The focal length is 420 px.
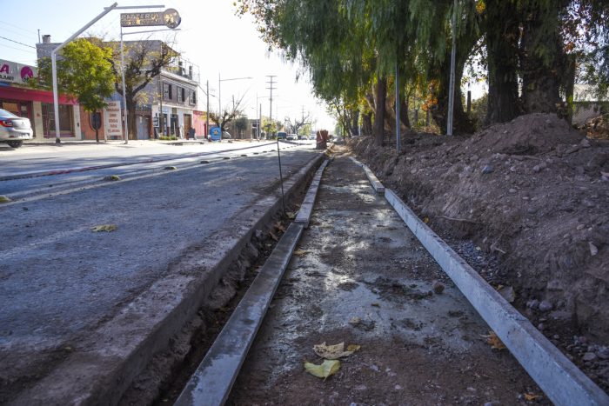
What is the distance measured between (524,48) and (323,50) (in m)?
4.17

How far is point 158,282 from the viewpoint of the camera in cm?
244

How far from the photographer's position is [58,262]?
2.75 meters

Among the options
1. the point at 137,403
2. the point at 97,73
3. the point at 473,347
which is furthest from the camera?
the point at 97,73

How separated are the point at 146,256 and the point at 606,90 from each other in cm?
915

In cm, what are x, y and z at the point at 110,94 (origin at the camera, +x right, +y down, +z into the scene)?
(-1145, -640, 2475)

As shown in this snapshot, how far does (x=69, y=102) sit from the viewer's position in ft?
99.0

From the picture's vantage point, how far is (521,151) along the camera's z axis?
16.7 feet

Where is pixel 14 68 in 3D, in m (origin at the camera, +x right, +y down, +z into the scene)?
(-16.99, -7.90, 24.62)

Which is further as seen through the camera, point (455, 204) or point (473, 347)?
point (455, 204)

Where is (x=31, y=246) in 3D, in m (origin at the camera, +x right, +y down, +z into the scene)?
(-2.01, 0.32, 3.11)

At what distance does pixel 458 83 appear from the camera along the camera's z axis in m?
11.2

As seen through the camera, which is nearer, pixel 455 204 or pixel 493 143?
pixel 455 204

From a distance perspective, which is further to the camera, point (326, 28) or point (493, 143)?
point (326, 28)

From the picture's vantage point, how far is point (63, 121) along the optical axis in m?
30.5

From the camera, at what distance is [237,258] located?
11.0 ft

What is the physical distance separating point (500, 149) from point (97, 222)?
184 inches

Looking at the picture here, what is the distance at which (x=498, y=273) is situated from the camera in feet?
10.1

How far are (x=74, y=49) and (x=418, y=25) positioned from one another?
2237 cm

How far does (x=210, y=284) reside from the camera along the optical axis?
265 centimetres

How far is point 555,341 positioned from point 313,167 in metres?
9.95

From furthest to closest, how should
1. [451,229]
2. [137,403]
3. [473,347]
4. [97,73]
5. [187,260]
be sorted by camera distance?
[97,73], [451,229], [187,260], [473,347], [137,403]

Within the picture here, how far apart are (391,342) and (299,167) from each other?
351 inches
